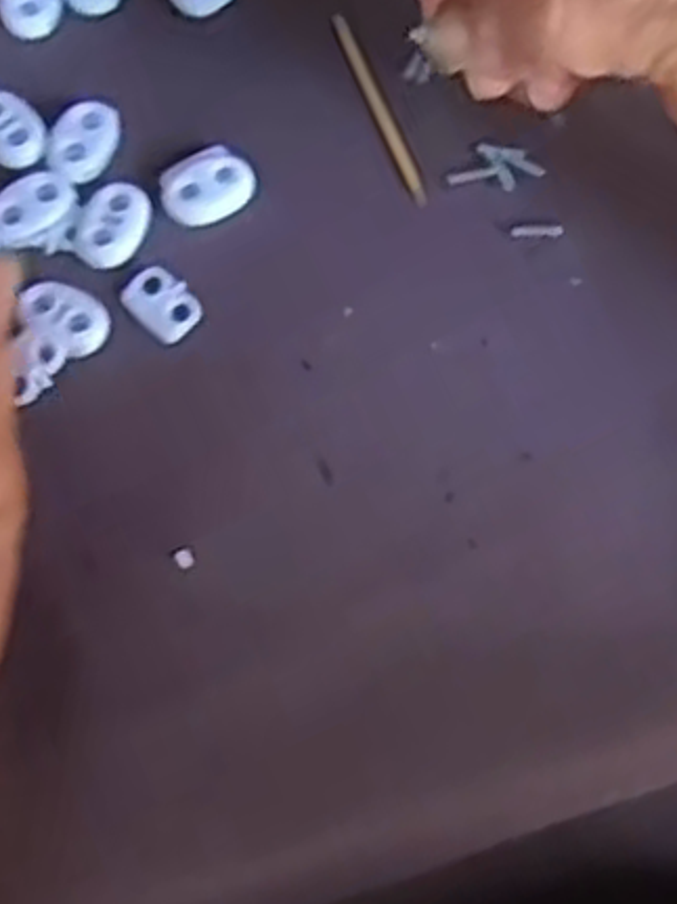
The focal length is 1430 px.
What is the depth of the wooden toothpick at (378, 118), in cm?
36.5
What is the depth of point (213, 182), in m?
0.348
